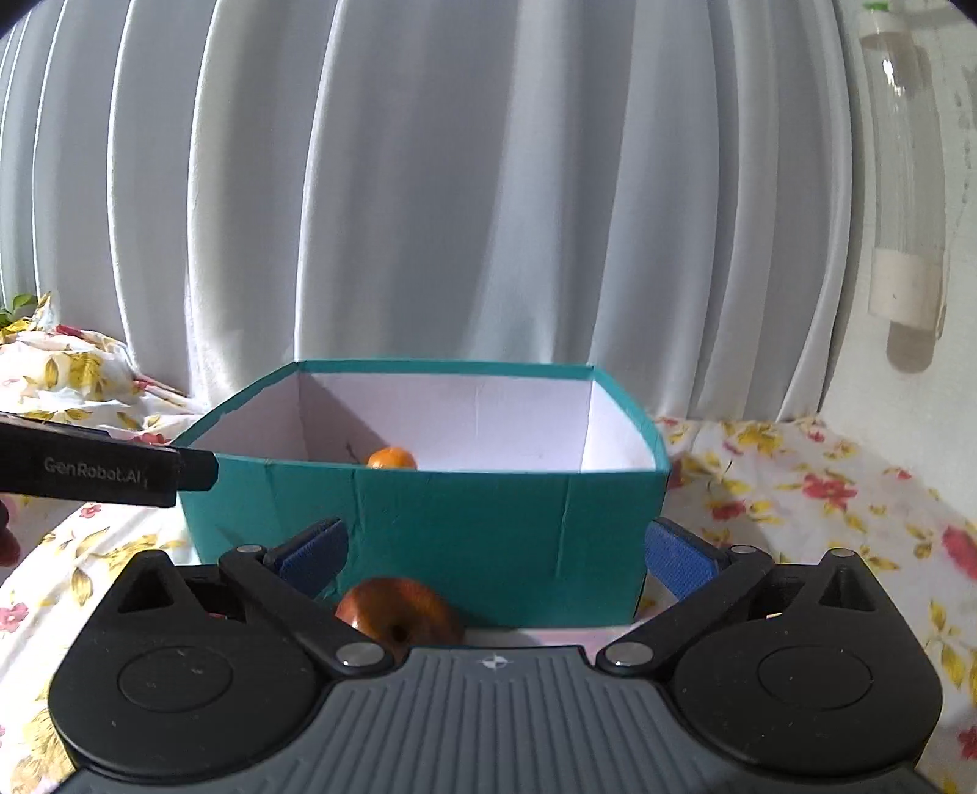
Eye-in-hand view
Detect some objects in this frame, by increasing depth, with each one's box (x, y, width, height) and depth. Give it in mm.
- teal box: [176, 360, 493, 268]; 215 mm
- orange fruit: [367, 446, 50, 24]; 384 mm
- white curtain: [0, 0, 851, 418]; 451 mm

